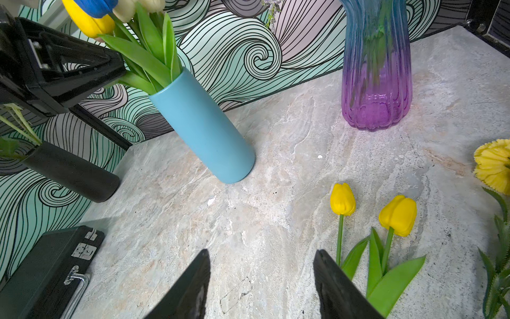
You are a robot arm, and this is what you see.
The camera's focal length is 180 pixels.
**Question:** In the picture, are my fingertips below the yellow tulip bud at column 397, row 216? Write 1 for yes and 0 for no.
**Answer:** 1

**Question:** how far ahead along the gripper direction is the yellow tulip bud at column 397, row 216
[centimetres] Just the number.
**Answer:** 10

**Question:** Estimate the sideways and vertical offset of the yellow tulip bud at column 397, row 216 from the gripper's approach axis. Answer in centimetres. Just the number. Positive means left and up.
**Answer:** [-17, -7]

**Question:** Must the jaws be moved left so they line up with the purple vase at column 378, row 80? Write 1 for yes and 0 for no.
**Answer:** 0

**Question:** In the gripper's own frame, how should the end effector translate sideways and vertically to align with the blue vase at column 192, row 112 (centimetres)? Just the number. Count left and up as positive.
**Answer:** [11, 2]

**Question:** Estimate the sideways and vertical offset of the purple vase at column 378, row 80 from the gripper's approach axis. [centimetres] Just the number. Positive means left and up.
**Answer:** [-17, 7]

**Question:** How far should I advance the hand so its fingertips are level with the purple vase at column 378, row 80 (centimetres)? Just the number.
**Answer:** 22

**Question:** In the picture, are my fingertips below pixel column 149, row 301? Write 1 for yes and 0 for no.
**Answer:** 0

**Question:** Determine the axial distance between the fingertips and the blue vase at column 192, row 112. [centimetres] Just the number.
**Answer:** 22

